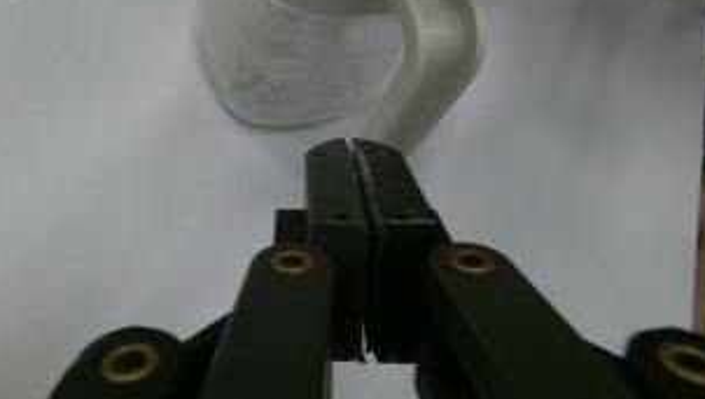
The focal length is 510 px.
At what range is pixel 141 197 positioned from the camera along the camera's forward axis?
0.566ft

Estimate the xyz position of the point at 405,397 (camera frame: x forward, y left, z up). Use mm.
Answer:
(180, -17, -68)

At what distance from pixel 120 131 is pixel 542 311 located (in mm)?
161

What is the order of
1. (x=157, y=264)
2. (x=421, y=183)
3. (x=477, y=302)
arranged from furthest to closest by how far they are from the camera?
1. (x=421, y=183)
2. (x=157, y=264)
3. (x=477, y=302)

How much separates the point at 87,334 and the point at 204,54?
4.59 inches

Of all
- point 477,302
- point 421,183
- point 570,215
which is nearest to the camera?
point 477,302

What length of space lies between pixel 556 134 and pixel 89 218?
21.5 cm

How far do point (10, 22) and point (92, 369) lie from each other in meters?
0.18

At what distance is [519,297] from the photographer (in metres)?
0.07

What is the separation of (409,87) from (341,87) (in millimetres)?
55

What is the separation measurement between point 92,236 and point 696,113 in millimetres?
323

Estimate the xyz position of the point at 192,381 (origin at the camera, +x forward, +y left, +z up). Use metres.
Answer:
(0.061, 0.020, -0.022)

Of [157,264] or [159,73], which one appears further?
[159,73]

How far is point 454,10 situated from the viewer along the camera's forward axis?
13.7 cm

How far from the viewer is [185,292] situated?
16.6 centimetres

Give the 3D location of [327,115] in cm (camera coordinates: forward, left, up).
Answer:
(20.7, 1.0, 3.5)

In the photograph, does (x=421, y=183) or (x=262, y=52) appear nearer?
(x=262, y=52)

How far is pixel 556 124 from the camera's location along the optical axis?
0.26 meters

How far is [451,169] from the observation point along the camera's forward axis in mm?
227

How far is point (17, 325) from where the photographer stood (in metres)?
0.14

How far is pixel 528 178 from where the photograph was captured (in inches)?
9.48

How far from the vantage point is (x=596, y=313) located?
22.4 centimetres
